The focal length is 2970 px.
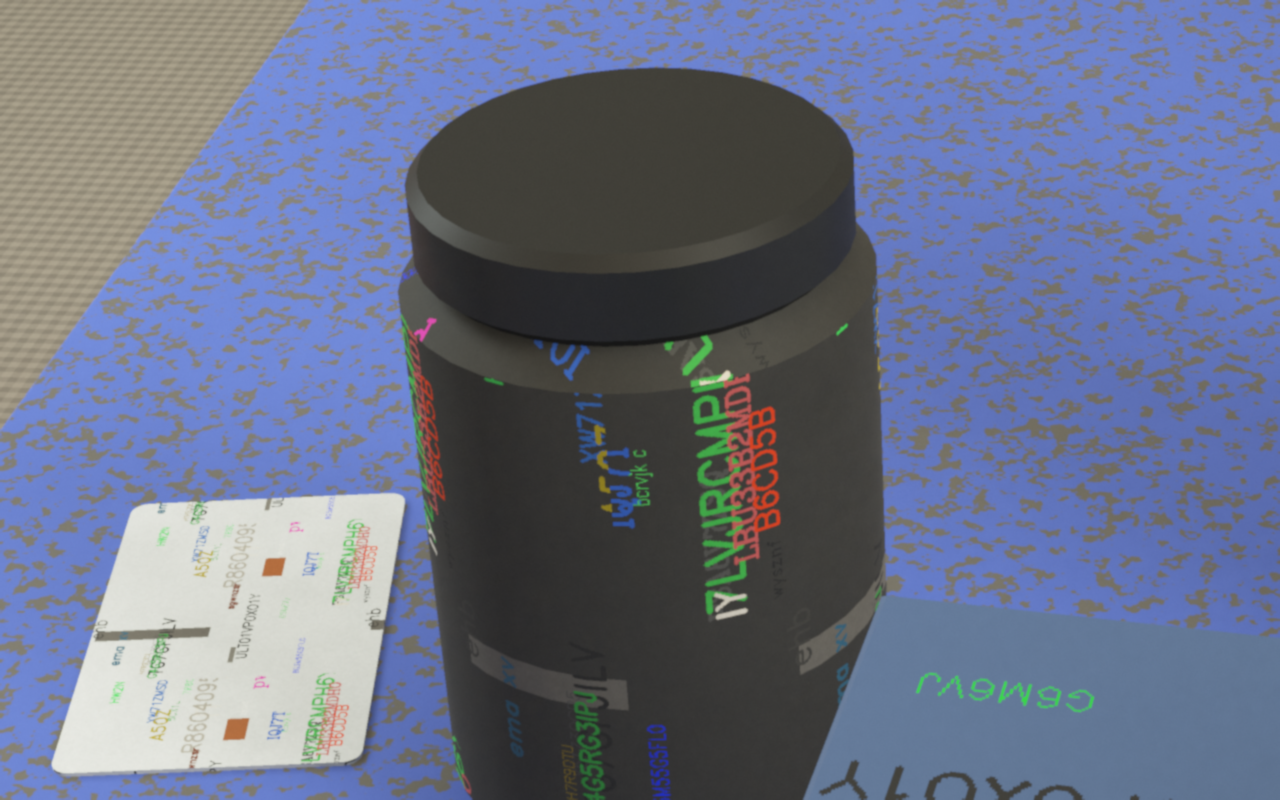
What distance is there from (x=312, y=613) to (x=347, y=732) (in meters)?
0.04

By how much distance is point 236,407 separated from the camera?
2.023 ft

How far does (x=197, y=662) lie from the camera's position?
1.759 feet

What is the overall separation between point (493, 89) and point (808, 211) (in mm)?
327

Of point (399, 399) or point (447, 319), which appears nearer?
point (447, 319)

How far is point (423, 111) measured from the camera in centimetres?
73.7

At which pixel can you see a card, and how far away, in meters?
[236, 638], 0.542 meters

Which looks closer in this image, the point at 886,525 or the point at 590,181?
the point at 590,181

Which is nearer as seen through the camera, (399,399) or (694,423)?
(694,423)

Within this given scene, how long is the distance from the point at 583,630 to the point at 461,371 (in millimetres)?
44

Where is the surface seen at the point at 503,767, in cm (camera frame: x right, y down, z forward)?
(-2.2, 5.8, 47.3)

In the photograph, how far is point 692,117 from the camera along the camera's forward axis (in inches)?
17.99

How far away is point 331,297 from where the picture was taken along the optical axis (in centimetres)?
65.6

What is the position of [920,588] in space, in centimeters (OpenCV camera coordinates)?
(5.1, 3.4, 54.3)

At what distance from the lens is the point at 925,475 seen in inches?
22.68

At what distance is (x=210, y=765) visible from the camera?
20.05 inches

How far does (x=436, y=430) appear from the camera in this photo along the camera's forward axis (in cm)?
44.9

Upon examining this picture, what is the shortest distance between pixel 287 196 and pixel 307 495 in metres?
0.14
